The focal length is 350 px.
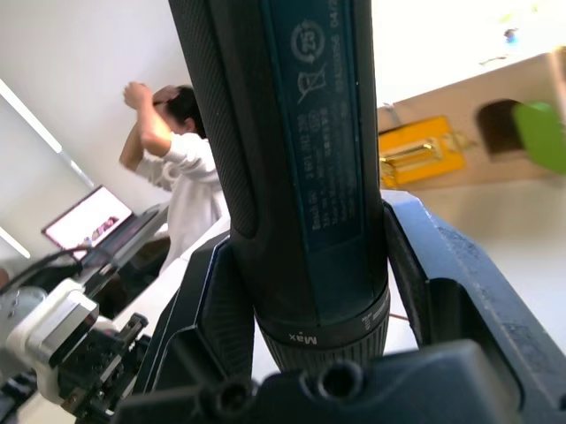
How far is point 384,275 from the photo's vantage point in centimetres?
8.1

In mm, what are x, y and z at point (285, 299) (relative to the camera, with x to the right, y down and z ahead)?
(1, 20, 74)

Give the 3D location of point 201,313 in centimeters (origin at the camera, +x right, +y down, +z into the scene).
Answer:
(-1.5, 1.9, 6.2)

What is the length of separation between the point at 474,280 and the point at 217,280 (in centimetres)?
4.7

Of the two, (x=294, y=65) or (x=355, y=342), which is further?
(x=355, y=342)

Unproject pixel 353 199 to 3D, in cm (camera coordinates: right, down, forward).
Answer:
(1.3, -0.2, 6.6)

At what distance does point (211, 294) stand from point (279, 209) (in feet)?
0.068

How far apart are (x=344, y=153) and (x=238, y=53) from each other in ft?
0.079

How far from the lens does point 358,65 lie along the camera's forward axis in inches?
2.28

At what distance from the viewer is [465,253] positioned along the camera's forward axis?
0.062m

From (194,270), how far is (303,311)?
0.082 feet

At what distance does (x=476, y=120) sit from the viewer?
31.3 centimetres

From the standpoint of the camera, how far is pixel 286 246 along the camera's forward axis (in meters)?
0.066

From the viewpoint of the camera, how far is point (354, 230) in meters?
0.068

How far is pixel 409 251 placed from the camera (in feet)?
0.207

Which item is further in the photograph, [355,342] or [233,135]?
[355,342]

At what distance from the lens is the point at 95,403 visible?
0.782 feet

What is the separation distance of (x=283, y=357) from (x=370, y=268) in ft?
0.111

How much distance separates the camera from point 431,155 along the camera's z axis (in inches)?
13.76
